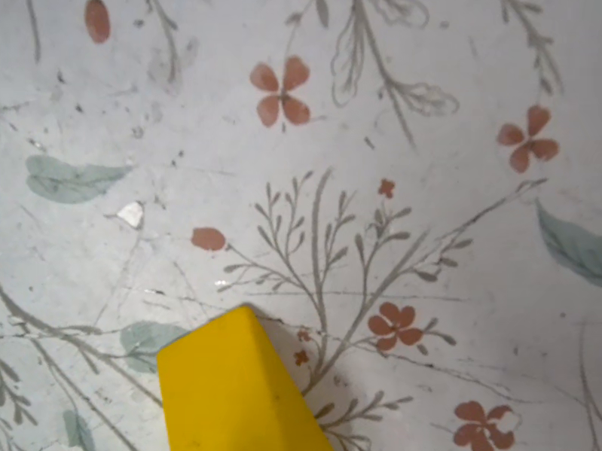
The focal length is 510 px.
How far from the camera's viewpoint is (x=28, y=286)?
0.430ft

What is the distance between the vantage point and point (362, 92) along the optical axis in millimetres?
114

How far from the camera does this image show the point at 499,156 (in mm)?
114

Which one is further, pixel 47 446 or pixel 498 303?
pixel 47 446

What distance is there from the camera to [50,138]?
0.12 meters

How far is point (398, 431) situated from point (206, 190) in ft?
0.25

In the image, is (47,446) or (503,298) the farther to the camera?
(47,446)

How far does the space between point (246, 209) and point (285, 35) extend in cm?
3.6

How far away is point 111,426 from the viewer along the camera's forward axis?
137 millimetres

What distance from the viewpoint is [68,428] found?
0.14 m

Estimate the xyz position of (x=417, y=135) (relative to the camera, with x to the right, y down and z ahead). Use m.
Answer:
(0.026, -0.018, 0.115)

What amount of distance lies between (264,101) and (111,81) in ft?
0.11

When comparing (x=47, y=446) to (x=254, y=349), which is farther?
(x=47, y=446)

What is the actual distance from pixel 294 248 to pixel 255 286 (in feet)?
0.04

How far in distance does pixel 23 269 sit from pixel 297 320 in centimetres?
7.1

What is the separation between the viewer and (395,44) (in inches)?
4.40

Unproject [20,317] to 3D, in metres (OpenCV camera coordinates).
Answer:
(-0.074, 0.023, 0.133)

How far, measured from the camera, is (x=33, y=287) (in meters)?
0.13

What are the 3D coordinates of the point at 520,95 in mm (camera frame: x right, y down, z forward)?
(47, -25, 111)

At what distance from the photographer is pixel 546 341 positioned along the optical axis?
0.12 metres

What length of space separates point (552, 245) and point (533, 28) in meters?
0.04
